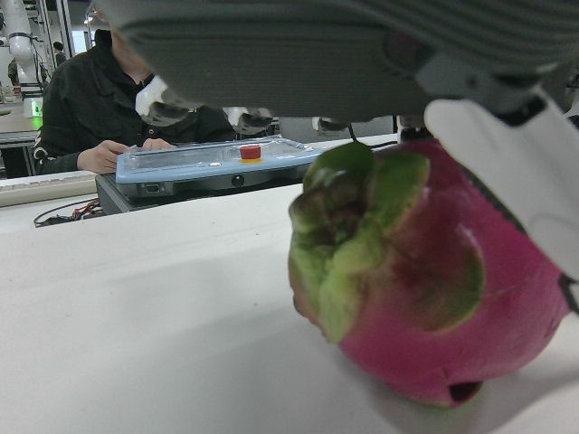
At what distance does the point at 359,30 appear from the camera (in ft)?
0.245

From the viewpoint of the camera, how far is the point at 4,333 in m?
0.233

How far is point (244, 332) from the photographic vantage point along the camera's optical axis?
228mm

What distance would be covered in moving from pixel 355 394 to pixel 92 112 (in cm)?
119.2

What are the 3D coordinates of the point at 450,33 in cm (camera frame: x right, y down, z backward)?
(2.5, -2.8, -6.5)

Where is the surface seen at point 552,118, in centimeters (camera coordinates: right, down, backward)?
(4.5, -1.7, -7.3)

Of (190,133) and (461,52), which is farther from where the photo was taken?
(190,133)

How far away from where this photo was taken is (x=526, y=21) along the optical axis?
0.063 meters

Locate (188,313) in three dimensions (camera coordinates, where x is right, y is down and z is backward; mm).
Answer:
(-60, 58, -247)

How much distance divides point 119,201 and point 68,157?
655mm

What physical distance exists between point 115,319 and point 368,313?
17.1 cm

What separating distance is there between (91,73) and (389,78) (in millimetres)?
1279

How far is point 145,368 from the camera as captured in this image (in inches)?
7.94

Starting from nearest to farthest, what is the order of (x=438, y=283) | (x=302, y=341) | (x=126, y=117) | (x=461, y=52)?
1. (x=461, y=52)
2. (x=438, y=283)
3. (x=302, y=341)
4. (x=126, y=117)

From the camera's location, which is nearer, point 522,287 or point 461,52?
point 461,52

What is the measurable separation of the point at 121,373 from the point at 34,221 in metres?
0.568

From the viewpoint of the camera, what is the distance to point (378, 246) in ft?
0.422

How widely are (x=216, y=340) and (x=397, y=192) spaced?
138 millimetres

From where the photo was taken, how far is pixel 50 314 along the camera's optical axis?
25.0cm

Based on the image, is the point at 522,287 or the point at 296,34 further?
the point at 522,287

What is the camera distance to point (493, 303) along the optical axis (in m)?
0.129

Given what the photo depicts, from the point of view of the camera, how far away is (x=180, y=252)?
0.330 meters

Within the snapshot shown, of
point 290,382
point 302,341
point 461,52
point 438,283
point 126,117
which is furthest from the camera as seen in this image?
point 126,117
